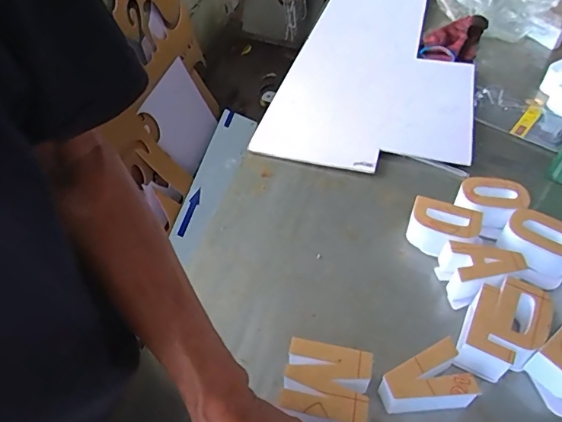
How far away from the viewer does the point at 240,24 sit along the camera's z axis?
2.428m

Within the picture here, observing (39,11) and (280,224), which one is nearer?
(39,11)

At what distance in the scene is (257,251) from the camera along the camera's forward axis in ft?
1.917

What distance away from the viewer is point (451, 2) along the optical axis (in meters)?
1.049

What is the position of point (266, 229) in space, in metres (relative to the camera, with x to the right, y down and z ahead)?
(-0.019, 0.025, 0.605)

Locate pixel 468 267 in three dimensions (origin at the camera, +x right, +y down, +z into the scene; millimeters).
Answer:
(216, 65, 517)

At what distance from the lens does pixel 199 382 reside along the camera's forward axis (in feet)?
1.106

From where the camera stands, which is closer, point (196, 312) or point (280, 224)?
point (196, 312)

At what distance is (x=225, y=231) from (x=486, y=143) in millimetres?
444

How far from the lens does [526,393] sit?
476 millimetres

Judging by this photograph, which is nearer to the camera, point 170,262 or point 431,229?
point 170,262

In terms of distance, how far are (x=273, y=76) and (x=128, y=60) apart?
6.263 feet

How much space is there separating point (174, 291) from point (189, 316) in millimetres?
22

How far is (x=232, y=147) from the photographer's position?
1849mm

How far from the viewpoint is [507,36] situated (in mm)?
980

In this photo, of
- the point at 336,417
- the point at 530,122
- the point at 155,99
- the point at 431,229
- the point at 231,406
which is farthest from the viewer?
the point at 155,99

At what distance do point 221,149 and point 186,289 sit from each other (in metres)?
1.531

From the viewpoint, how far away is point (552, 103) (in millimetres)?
788

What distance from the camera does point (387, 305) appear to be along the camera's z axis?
1.793ft

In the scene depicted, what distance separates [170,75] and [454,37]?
1.188 m

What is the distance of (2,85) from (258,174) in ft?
1.533

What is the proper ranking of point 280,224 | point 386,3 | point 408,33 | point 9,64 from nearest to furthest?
point 9,64 → point 280,224 → point 408,33 → point 386,3

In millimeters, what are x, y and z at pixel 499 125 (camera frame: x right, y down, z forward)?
(361, -142, 744)
